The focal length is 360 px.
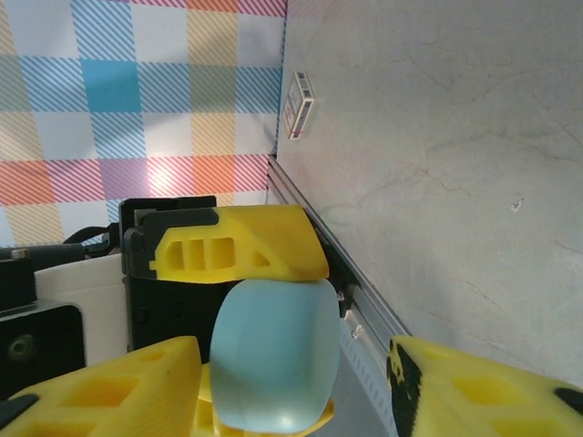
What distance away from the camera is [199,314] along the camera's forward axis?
163 mm

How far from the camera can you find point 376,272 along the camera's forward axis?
39.6 centimetres

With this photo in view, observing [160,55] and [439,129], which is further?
[160,55]

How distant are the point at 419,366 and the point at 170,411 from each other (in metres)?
0.050

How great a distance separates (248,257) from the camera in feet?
0.354

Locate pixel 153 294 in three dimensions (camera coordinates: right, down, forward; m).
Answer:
(-0.057, 0.032, 0.153)

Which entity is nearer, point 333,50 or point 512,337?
point 512,337

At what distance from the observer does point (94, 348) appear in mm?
146

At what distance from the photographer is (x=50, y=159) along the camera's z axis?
646 millimetres

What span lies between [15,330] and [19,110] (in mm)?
641

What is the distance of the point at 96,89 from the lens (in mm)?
614

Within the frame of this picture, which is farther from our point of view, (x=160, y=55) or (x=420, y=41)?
(x=160, y=55)

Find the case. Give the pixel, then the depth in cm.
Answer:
(270,346), 8.6 cm

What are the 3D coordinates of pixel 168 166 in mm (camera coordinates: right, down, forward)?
(-237, -108, 718)

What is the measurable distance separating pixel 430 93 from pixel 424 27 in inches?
2.17

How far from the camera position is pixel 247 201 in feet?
2.671

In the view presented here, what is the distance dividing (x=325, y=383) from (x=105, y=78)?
67.5cm

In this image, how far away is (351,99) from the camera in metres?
0.418
